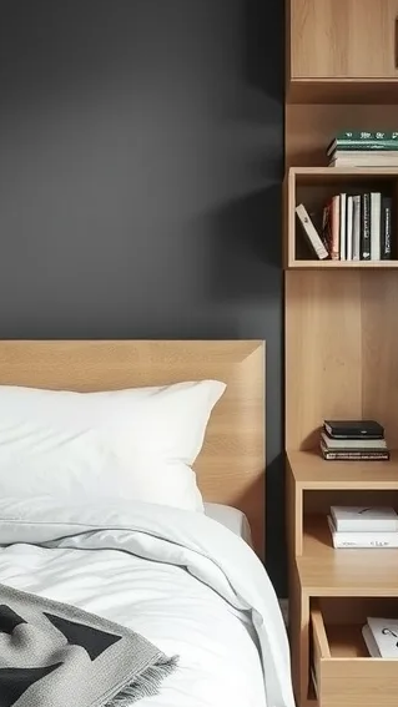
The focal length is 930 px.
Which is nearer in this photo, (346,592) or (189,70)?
(346,592)

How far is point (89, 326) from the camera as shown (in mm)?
2888

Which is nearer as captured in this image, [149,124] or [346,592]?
[346,592]

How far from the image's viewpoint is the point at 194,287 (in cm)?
287

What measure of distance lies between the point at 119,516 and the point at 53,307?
1042 millimetres

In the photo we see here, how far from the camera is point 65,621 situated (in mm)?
1505

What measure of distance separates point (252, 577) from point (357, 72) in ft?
4.67

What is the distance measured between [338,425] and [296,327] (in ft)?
1.13

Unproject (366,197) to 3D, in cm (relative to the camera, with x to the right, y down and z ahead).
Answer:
(48, -45, 263)

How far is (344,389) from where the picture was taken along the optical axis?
2852 mm

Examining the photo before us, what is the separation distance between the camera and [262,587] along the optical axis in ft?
7.00

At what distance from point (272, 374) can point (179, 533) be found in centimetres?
98

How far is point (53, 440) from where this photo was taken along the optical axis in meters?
2.41

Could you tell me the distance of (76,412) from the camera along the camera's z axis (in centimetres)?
248

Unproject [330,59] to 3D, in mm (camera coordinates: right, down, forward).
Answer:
(368, -826, 2594)

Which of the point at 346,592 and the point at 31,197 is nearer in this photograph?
the point at 346,592

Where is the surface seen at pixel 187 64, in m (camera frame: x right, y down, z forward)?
(-0.03, -0.88, 2.85)

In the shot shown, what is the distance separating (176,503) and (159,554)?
1.55 feet

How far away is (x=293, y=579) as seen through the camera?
2.57m

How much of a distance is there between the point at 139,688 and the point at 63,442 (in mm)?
1146

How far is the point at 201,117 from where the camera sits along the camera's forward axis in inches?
112
